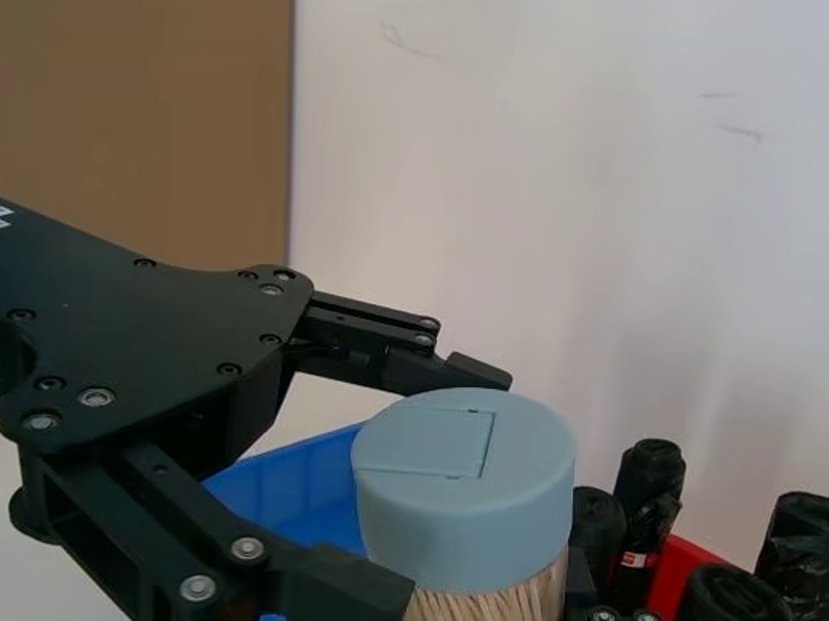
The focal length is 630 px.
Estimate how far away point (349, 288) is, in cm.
82.1
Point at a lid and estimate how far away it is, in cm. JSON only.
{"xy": [461, 469], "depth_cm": 12.4}
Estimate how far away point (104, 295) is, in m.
0.138
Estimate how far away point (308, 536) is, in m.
0.518
